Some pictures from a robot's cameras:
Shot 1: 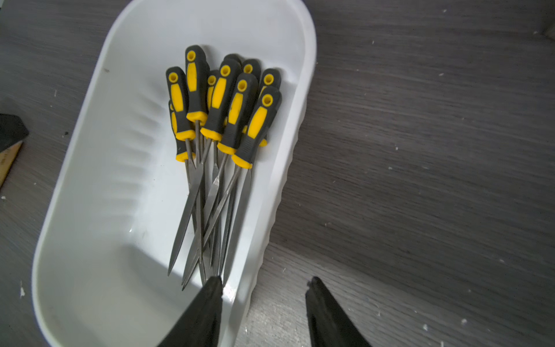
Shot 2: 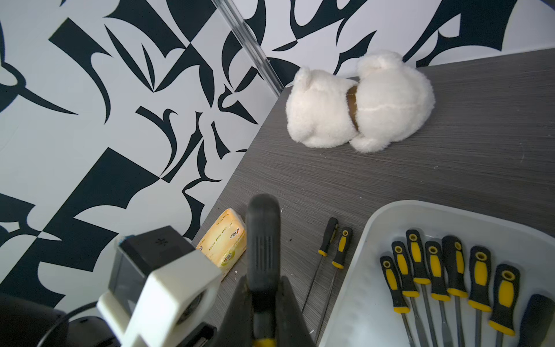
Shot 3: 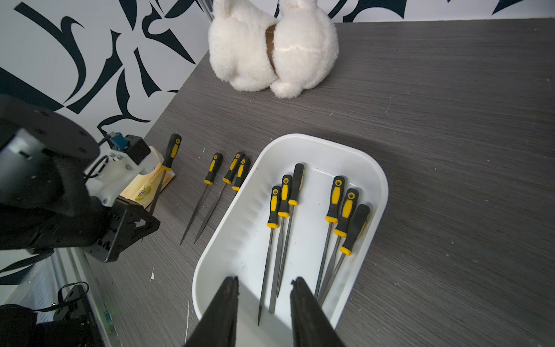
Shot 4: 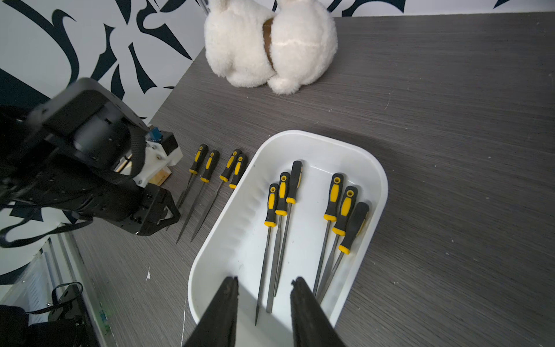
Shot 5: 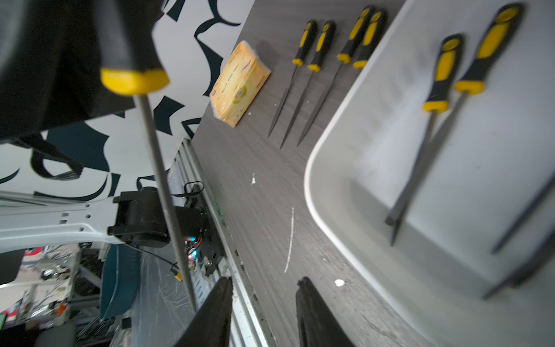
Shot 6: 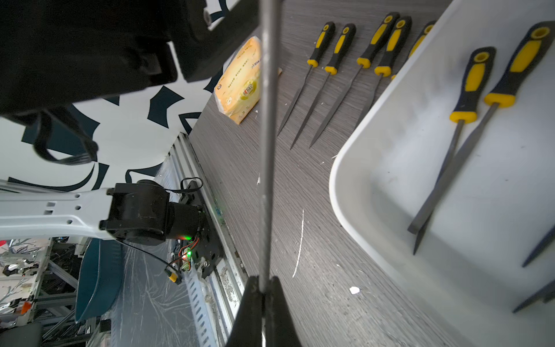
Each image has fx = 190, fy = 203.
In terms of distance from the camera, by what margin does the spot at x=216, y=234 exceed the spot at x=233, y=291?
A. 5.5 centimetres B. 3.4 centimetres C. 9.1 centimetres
A. 5.5 centimetres
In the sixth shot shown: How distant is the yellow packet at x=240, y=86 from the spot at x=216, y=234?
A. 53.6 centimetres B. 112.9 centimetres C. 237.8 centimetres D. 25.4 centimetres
D. 25.4 centimetres
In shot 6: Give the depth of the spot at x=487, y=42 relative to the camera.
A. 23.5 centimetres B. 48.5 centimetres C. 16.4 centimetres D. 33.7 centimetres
C. 16.4 centimetres
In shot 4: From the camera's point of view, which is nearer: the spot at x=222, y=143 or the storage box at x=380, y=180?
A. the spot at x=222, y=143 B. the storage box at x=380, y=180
B. the storage box at x=380, y=180
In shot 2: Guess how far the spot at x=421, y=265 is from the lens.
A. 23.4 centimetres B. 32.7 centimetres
A. 23.4 centimetres
